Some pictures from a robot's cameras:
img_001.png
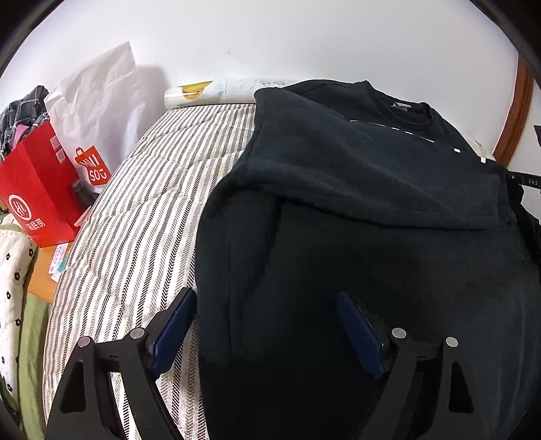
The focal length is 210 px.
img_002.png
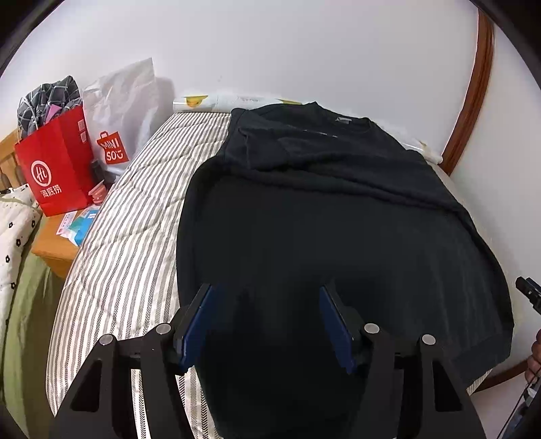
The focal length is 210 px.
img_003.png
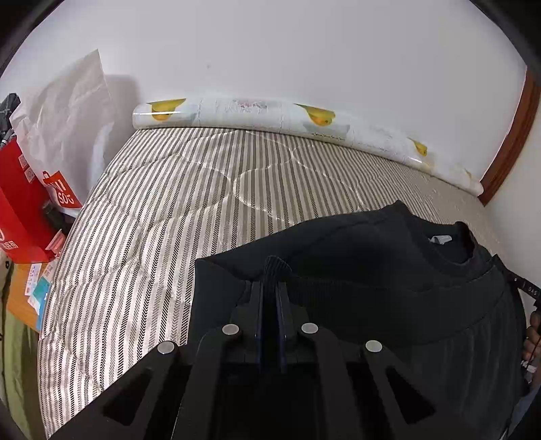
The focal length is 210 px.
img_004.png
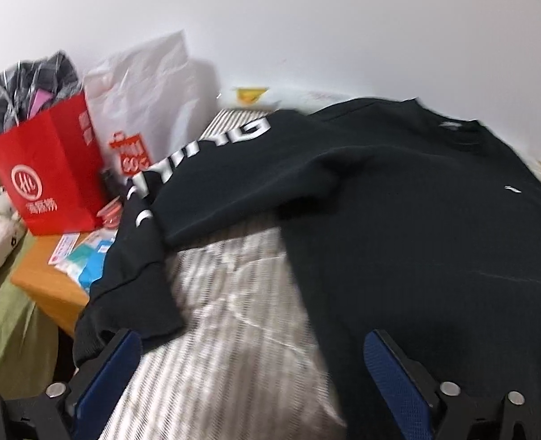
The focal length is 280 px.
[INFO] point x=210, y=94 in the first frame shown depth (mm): 288
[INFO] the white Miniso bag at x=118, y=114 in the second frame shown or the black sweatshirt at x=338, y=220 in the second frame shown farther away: white Miniso bag
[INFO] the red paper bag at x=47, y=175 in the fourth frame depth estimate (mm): 382
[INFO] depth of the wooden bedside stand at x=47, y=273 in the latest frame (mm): 401
